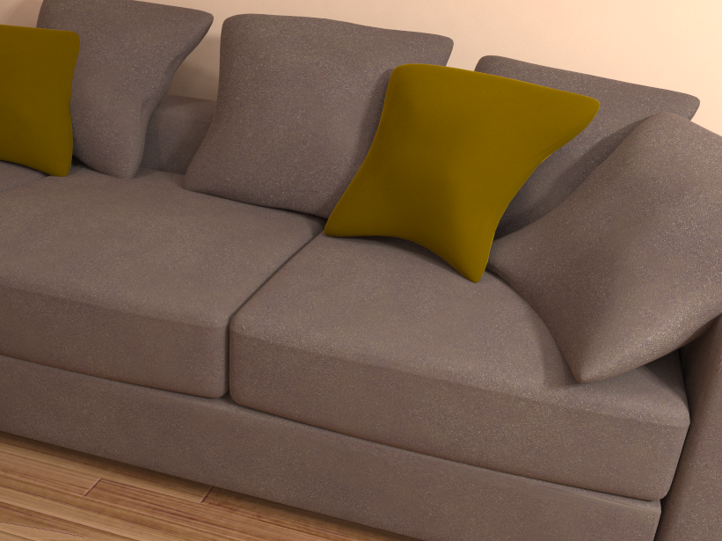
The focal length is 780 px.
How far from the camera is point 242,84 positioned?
8.05 feet

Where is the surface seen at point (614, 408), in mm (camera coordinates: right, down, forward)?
(520, 284, 1594)

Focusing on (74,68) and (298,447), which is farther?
(74,68)

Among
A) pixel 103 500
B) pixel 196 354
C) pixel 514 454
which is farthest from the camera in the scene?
pixel 103 500

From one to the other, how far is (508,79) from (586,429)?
1.00 m

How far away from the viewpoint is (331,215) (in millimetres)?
2286

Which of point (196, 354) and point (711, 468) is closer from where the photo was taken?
point (711, 468)

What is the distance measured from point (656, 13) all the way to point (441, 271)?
1297 mm

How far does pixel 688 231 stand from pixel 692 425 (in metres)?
0.40

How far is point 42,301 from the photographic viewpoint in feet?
6.24

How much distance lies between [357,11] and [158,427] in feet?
5.62

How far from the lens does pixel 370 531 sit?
6.41 ft

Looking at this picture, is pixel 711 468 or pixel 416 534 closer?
pixel 711 468

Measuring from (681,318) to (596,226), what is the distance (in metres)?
0.33

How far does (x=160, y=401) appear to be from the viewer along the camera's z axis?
193cm

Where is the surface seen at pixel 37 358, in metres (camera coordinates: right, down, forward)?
(-0.82, 0.22, 1.98)

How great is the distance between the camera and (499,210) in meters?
2.01

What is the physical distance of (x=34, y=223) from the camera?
2.14 m

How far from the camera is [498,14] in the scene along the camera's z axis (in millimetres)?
2760

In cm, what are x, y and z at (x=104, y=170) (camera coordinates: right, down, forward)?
(-88, -34, 267)

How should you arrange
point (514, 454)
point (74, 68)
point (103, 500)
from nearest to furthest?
point (514, 454) < point (103, 500) < point (74, 68)

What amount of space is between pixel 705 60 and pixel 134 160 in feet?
6.40

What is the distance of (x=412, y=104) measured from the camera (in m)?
2.13
